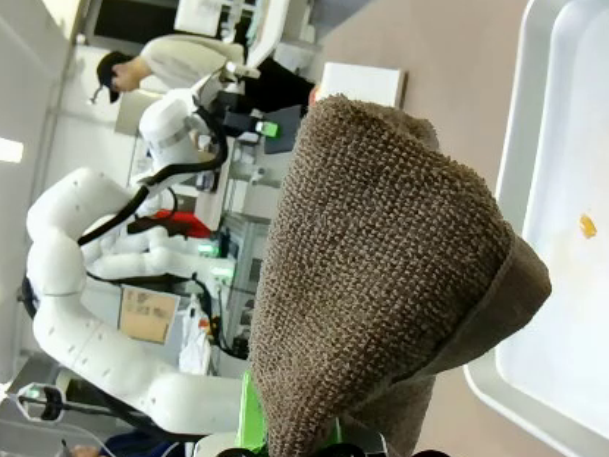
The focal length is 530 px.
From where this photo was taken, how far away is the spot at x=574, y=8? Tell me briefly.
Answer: Looks like 39.1 centimetres.
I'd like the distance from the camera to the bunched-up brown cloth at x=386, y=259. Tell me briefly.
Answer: Looks like 10.0 centimetres.
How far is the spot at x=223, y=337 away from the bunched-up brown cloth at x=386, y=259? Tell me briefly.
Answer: I'd say 236.5 centimetres.
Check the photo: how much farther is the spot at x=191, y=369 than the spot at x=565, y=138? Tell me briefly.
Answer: Just about 206.4 centimetres.
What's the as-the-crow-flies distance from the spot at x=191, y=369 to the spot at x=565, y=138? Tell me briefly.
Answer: Looks like 231.6 centimetres.
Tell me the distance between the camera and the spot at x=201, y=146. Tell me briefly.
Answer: The spot at x=201, y=146 sits about 111.9 centimetres away.
